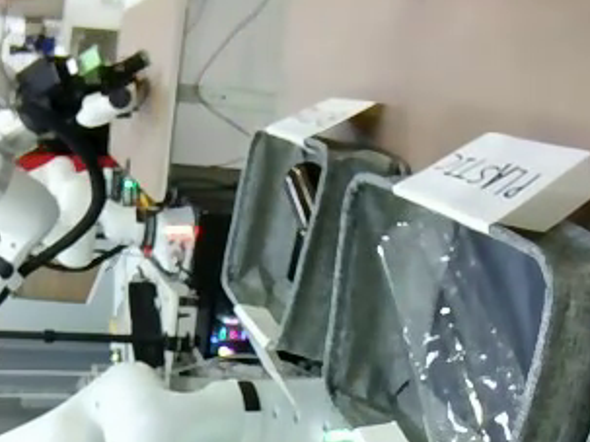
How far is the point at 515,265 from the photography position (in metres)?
0.549

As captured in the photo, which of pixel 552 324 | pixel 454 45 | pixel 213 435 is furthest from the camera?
pixel 213 435

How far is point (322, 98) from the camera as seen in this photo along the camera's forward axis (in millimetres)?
939

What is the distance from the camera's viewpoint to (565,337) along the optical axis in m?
0.384

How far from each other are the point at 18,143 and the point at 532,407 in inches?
30.79

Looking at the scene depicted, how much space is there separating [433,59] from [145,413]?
0.540 m

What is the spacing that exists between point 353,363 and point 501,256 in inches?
7.50

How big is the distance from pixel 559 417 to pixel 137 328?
193.1cm

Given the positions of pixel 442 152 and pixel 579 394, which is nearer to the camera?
pixel 579 394

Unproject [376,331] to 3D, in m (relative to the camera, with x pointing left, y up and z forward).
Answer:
(-0.079, -0.104, 0.671)

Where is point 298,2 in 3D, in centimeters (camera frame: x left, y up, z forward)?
(-1.2, 32.6, 103.3)

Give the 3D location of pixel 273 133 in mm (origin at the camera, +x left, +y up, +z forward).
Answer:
(24, 105, 851)

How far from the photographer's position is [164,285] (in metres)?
2.143

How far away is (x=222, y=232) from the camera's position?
6.525ft

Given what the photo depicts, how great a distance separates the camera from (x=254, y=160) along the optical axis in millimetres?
947

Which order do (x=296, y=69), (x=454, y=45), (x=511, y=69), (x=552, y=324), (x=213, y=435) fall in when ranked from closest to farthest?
(x=552, y=324), (x=511, y=69), (x=454, y=45), (x=213, y=435), (x=296, y=69)

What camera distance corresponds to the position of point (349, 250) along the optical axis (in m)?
0.646

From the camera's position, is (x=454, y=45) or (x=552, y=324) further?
(x=454, y=45)

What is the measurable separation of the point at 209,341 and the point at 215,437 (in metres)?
1.252

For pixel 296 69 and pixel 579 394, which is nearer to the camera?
pixel 579 394

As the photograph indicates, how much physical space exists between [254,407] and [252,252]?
0.212m

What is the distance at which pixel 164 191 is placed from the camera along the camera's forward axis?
6.669 feet

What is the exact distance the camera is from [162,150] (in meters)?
2.044
